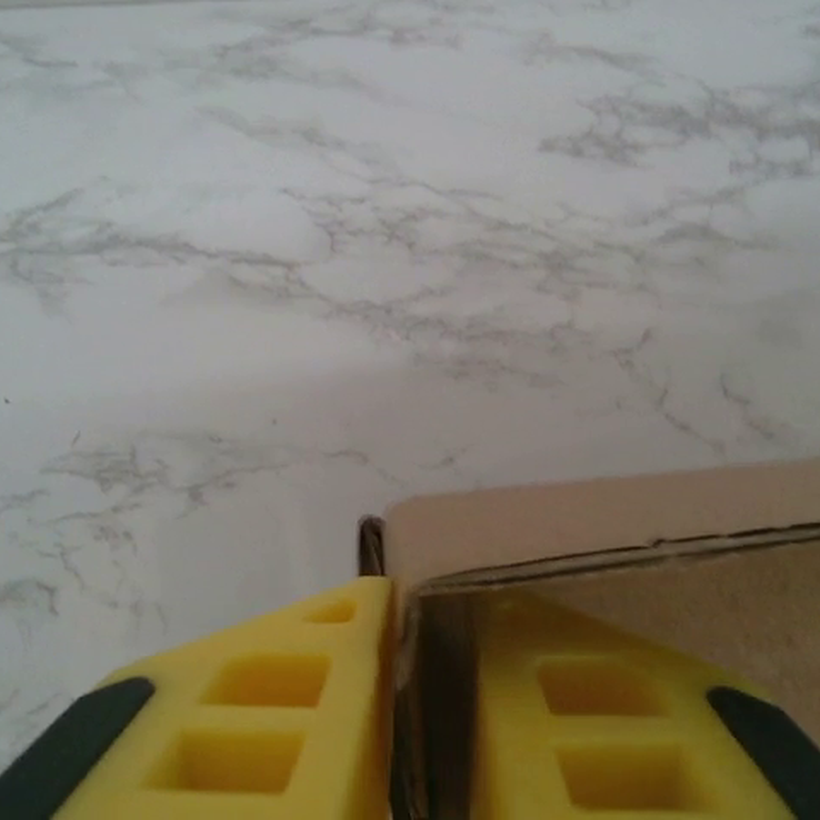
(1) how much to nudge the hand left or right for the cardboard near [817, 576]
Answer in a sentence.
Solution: The left-right offset of the cardboard near [817, 576] with respect to the end effector is 0.061 m to the right.
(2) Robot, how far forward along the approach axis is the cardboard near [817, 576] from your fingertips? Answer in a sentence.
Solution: Ignoring sideways offset, the cardboard near [817, 576] is ahead of the fingertips along the approach axis by 0.011 m.
